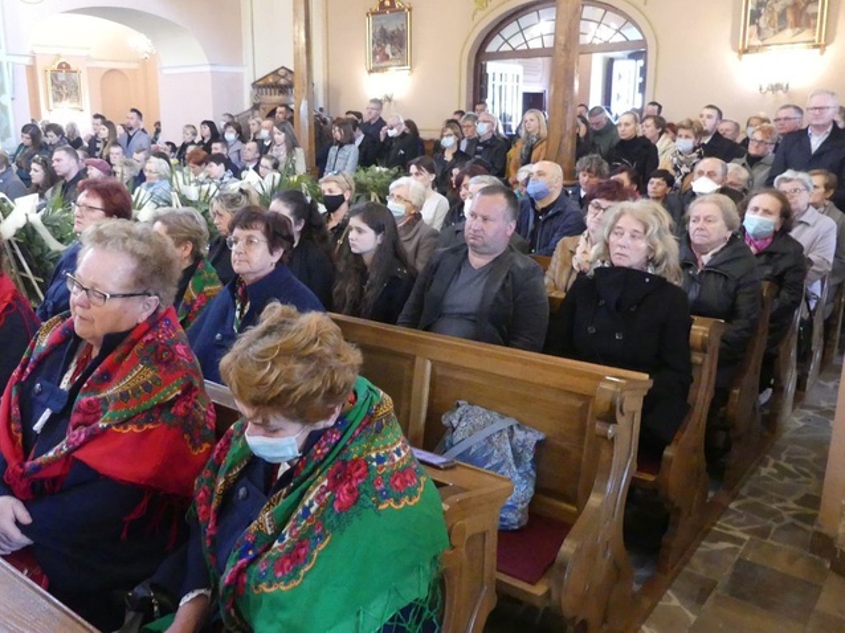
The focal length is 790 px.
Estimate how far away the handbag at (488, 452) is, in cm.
213.1
